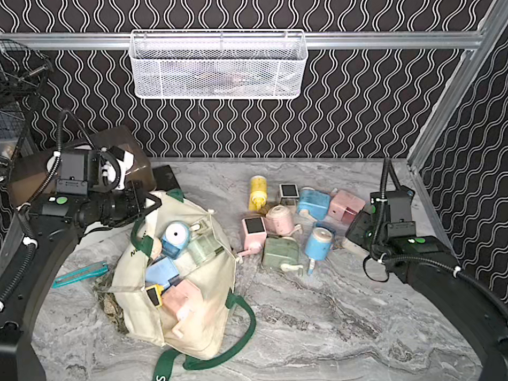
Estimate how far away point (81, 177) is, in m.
0.635
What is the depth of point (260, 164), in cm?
123.1
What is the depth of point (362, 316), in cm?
91.7
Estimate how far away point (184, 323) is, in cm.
87.2
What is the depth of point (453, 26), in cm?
94.2
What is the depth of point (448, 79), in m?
1.044
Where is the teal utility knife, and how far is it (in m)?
(102, 267), 0.986 m
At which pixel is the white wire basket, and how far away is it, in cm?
(273, 69), 88.5 cm
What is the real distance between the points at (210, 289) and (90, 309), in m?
0.283
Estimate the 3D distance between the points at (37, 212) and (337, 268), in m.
0.727
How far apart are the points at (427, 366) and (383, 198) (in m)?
0.433
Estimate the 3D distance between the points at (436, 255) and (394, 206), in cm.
10.8
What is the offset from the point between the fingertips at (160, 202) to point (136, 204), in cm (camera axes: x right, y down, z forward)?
-3.0, 0.4, -10.7
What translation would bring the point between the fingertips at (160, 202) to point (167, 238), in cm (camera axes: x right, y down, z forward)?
0.6, 8.2, 10.0
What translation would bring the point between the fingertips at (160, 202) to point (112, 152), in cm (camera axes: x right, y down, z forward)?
-8.4, -9.6, -5.8
